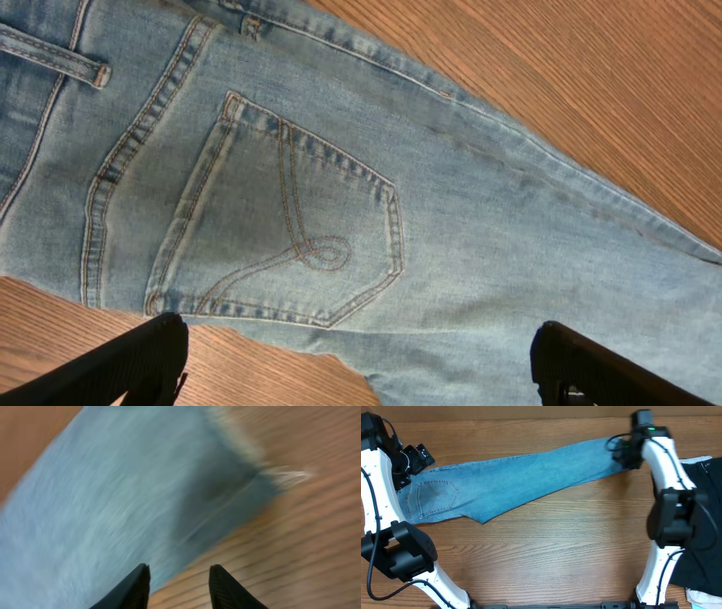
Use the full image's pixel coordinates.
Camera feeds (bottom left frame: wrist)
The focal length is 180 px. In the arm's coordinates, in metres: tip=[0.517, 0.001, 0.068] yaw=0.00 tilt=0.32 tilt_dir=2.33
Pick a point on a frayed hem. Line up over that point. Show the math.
Frayed hem: at (289, 478)
Where the gripper would land: (197, 529)
Offset right in the image ≈ 0.070 m
Offset up in the image ≈ 0.048 m
Image right, in the arm's axes = (cos(yaw), sin(yaw)) = (cos(0.00), sin(0.00)) = (1.000, 0.000)
Image up, in the arm's axes = (-sin(yaw), cos(yaw)) = (0.000, 1.000)
Move = offset right · image right + offset up · image up = 0.070 · (1.000, 0.000) + 0.048 · (0.000, 1.000) = (0.070, 0.048) m
New position = tip + move = (0.517, 0.001) + (0.070, 0.048) = (0.587, 0.049) m
Distance to move = √(0.070² + 0.048²) = 0.085 m
Already lined up (within 0.02 m)? 0.085 ≥ 0.02, so no
